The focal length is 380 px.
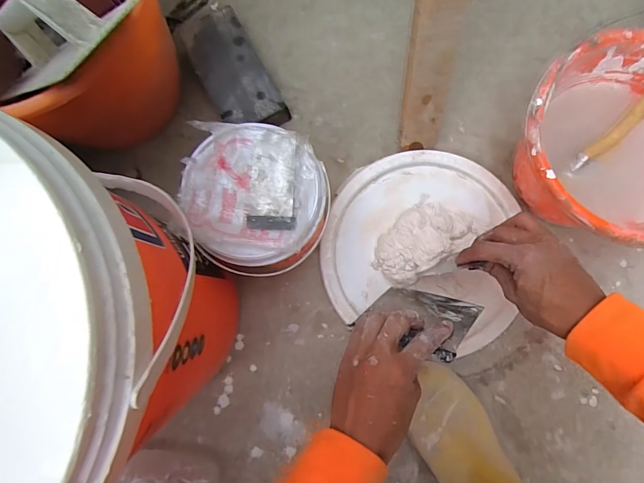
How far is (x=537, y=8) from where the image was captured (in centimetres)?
59.0

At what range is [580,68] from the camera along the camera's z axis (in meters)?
0.453

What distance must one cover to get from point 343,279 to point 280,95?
0.299 metres

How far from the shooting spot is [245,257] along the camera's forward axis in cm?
40.0

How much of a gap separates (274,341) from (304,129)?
32.1cm

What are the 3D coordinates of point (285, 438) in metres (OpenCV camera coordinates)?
(-0.051, 0.276, 0.533)

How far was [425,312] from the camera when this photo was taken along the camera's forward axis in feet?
1.366

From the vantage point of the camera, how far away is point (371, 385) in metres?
0.330

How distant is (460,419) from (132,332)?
0.435 m

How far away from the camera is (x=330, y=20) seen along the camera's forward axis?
605 millimetres

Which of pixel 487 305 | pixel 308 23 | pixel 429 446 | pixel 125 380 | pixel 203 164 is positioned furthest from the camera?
pixel 308 23

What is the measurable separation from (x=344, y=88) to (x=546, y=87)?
29.0 centimetres

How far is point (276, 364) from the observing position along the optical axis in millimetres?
545

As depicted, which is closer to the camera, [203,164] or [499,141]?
[203,164]

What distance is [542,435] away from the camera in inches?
20.27

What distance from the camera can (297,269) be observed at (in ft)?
1.844

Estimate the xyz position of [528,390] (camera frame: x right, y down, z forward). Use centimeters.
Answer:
(29.1, 21.0, 52.5)

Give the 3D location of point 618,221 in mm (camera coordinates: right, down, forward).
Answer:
(379, -26, 472)

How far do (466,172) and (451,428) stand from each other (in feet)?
1.149

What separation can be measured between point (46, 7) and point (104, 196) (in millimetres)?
227

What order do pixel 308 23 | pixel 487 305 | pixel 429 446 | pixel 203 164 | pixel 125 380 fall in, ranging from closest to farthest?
pixel 125 380, pixel 203 164, pixel 429 446, pixel 487 305, pixel 308 23

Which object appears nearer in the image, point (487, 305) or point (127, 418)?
point (127, 418)
